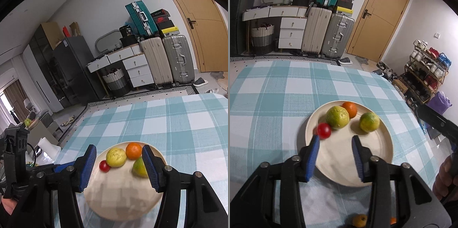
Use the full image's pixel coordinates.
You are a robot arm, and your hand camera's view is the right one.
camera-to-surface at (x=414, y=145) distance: 301 millimetres.
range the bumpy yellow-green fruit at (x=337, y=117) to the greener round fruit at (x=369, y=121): 73 millimetres.
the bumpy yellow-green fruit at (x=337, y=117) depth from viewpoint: 201 millimetres.
